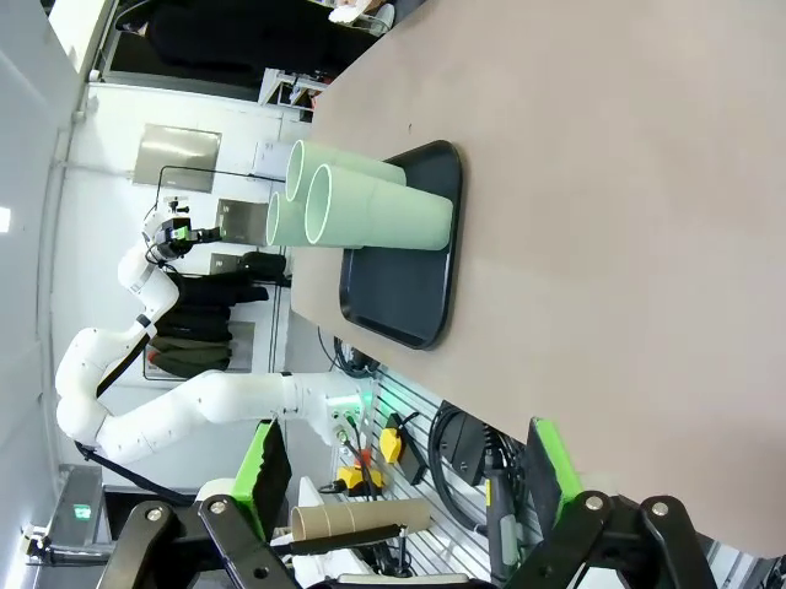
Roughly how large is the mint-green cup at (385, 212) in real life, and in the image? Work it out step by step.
True size ≈ 16.8 cm
Endpoints: (307, 203), (451, 221)
Size in the image = √((451 − 307)² + (221 − 203)²) = 145 px
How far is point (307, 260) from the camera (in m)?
1.046
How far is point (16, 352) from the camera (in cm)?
257.0
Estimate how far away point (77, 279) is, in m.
3.391
